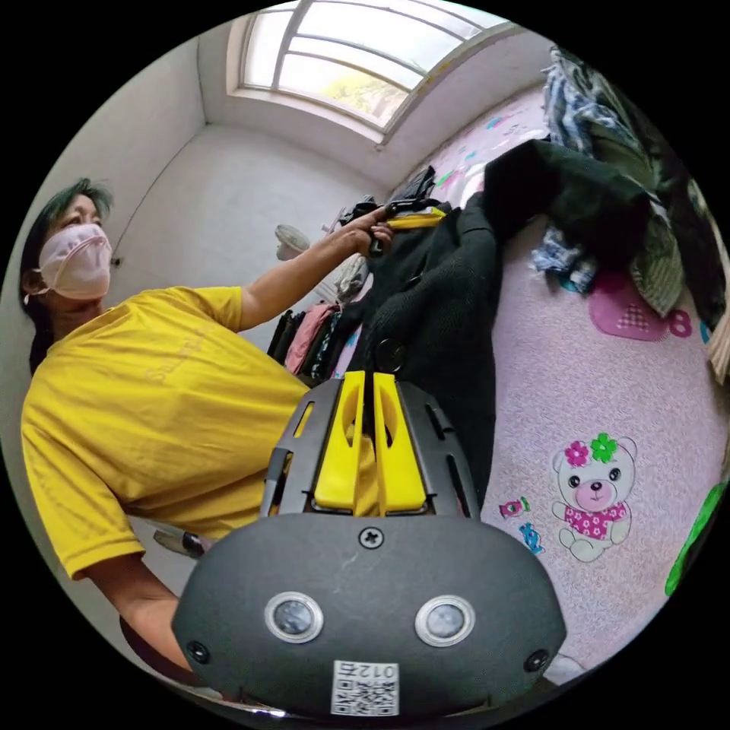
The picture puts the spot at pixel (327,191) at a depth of 5.8 feet.
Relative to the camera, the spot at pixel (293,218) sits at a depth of 5.7 feet.
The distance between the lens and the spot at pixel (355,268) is 4.4 feet.
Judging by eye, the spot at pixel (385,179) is 6.1 feet from the camera.
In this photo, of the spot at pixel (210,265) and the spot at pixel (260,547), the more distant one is the spot at pixel (210,265).
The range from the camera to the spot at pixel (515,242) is 1.1 feet.
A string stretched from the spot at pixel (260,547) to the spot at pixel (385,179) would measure 9.6 feet.
